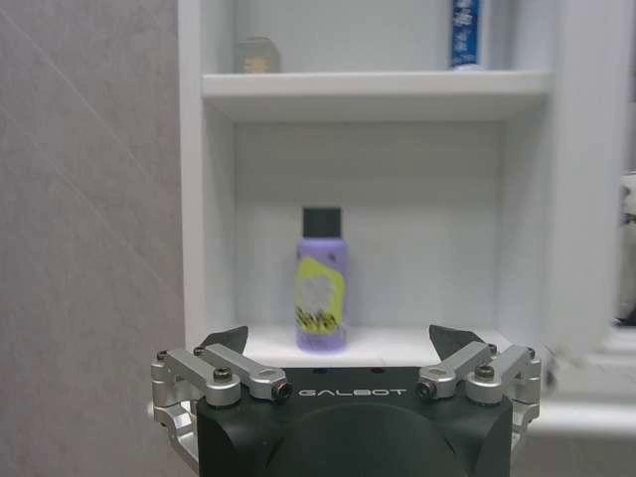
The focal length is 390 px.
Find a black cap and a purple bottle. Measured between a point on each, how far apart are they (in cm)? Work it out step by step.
Black cap: at (321, 221), depth ≈ 32.6 cm
Purple bottle: at (323, 255), depth ≈ 32.2 cm
Gap across the image ≈ 2.9 cm
Depth gap = 32.6 - 32.2 = 0.4 cm
Total distance = √(gap across the image² + depth gap²) = √(2.9² + 0.4²) = 2.9 cm
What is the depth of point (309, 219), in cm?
32.6
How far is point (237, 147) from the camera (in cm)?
39.9
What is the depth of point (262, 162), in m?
0.399
